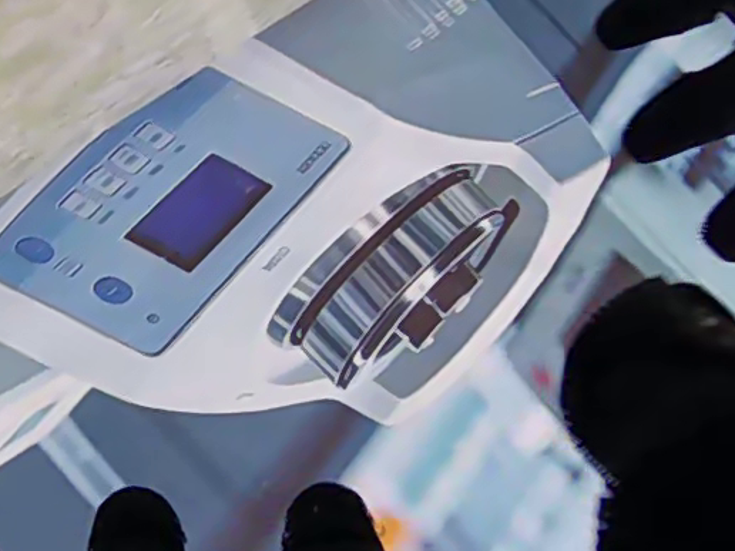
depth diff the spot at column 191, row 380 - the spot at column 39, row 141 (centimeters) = 11.9
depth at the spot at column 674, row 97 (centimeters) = 25.3
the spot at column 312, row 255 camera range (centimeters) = 72.5
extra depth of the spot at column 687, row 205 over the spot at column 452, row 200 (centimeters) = 24.1
